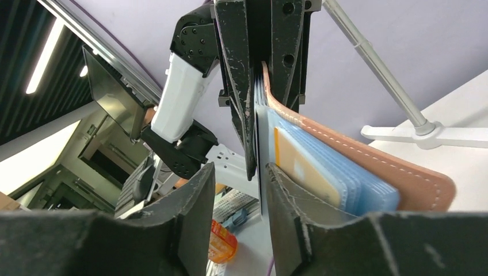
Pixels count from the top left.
The TCP must translate sideways to align with the tan leather at column 426, row 187, by 60 mm right.
By my estimate, the tan leather at column 426, row 187 is 79 mm from the camera.
